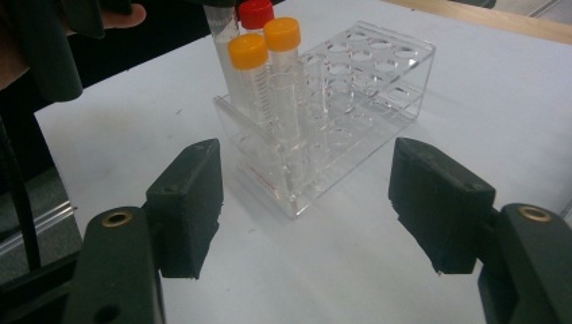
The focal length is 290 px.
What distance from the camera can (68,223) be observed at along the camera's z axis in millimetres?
1099

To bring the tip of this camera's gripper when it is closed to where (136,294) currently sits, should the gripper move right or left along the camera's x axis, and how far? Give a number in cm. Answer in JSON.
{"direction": "left", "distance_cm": 3.5}

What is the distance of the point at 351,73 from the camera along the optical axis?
218 millimetres

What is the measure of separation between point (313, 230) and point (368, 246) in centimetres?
3.9

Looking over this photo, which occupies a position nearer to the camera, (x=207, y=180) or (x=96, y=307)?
(x=96, y=307)

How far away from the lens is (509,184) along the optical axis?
21.6 cm

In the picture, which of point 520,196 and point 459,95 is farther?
point 459,95

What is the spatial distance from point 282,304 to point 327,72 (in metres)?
0.17

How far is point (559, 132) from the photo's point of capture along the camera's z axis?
0.24 meters

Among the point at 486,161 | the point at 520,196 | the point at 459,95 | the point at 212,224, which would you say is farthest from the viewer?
the point at 459,95

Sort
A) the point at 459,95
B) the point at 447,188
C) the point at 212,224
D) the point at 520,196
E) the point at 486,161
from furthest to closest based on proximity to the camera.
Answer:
the point at 459,95 → the point at 486,161 → the point at 520,196 → the point at 212,224 → the point at 447,188

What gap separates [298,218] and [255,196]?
42 mm

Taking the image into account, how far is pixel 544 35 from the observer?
37.5 centimetres

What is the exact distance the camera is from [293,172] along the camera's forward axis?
18.6 centimetres

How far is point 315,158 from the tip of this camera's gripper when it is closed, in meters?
0.09

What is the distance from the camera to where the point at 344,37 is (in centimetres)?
25.4

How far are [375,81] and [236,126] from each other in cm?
10.3

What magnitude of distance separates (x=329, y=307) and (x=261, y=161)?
10.2 cm

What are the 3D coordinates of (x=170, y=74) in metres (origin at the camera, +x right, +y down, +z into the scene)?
(-0.153, -0.115, 0.388)

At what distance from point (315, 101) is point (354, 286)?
4.80 inches

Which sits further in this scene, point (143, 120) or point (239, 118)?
point (143, 120)

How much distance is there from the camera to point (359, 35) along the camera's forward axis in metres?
0.25

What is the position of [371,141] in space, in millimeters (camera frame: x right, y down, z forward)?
(76, -18, 259)

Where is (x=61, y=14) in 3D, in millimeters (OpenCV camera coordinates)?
(-134, -88, 174)

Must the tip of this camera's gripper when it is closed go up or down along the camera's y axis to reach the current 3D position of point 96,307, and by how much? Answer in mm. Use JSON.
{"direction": "down", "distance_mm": 18}

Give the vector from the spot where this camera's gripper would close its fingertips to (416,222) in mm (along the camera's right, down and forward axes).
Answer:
(27, 10, -31)

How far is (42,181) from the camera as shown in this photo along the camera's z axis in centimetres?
125.6
